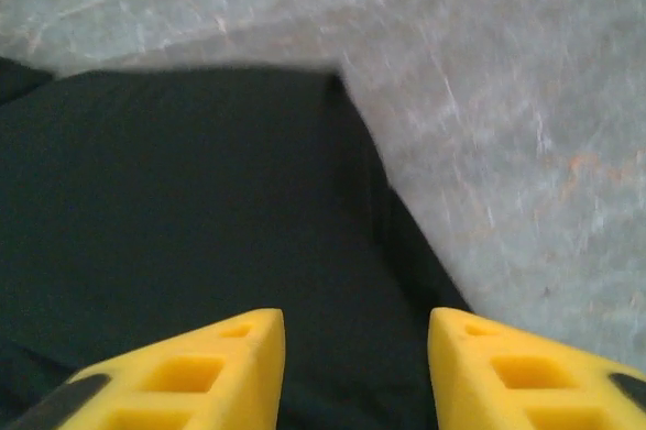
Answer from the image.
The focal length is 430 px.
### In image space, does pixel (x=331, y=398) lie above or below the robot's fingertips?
Below

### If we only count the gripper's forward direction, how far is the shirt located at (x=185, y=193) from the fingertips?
15.1 centimetres

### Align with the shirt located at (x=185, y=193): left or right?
Left

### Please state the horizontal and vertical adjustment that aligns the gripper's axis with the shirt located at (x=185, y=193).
10.0 centimetres left and 5.1 centimetres down

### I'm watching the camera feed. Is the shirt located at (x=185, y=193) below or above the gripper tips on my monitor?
Above

